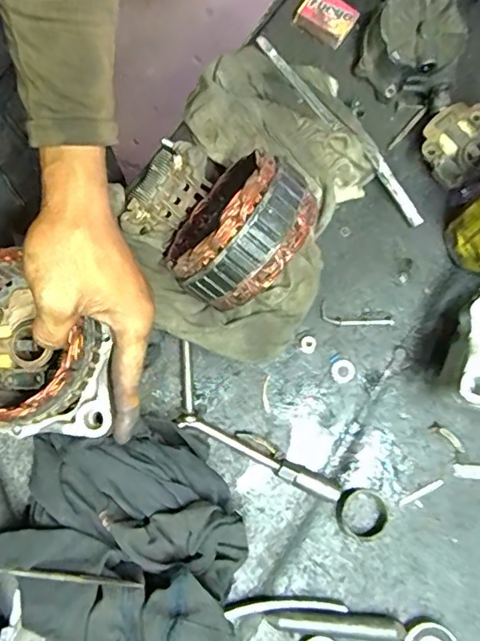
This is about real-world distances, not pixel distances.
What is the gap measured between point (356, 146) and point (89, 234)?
0.948 ft

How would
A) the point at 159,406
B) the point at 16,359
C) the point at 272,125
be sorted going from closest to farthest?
the point at 16,359, the point at 159,406, the point at 272,125

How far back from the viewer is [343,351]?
45.8 cm

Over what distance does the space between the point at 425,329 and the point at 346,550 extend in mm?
197

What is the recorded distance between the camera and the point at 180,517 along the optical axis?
0.348 metres

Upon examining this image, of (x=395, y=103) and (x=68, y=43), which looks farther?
(x=395, y=103)

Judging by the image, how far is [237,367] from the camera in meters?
0.444

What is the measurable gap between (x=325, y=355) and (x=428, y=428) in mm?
103

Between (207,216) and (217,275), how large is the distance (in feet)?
0.345

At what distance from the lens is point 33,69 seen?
0.982 ft

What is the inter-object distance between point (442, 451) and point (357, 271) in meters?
0.167

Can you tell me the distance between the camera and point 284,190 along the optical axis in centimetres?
35.1

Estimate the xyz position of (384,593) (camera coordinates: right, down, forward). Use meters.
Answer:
(0.112, 0.214, 0.416)

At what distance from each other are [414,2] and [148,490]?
1.569ft

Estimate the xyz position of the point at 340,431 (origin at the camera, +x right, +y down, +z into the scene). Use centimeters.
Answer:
(8.3, 9.3, 44.5)

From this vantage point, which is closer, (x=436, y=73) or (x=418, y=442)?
(x=418, y=442)

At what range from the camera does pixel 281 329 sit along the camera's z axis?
0.438m

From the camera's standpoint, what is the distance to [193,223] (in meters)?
0.441

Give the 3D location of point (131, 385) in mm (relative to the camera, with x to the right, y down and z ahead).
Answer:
(-72, 43, 335)

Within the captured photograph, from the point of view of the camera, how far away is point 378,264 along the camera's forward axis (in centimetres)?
48.2

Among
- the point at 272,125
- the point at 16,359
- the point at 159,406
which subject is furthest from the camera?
the point at 272,125

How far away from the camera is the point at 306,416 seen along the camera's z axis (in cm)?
44.5

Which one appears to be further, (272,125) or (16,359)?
(272,125)
